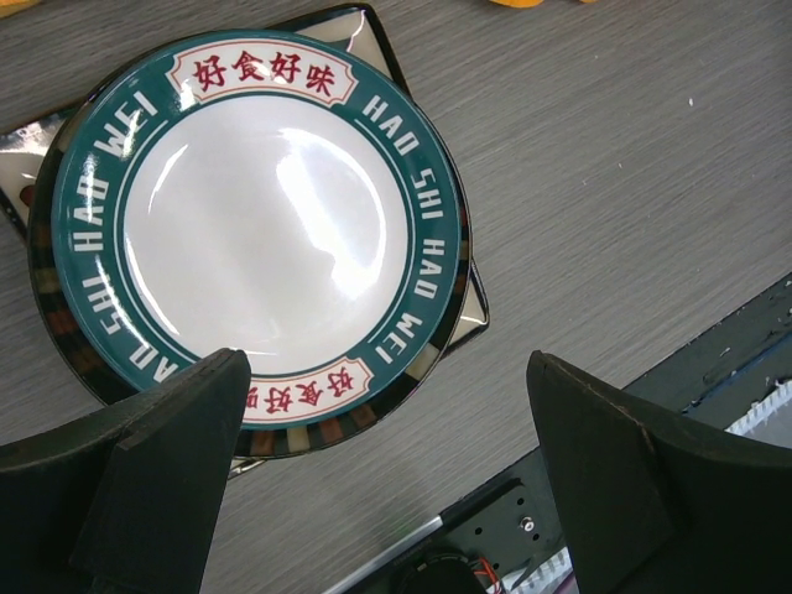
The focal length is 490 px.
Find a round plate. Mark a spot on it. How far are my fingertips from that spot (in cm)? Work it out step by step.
Where the fingertips would meet: at (386, 359), depth ≈ 14.9 cm
Round plate: at (256, 197), depth ≈ 25.6 cm
Ahead = object depth - fingertip depth = 25.6 - 14.9 = 10.7 cm
Right of the fingertips ≈ -7.1 cm
Down from the fingertips ≈ -7.2 cm
Distance = sqrt(ahead^2 + right^2 + down^2) = sqrt(10.7^2 + (-7.1)^2 + (-7.2)^2) = 14.7 cm
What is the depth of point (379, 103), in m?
0.253
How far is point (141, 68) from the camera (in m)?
0.209
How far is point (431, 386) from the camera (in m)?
0.340
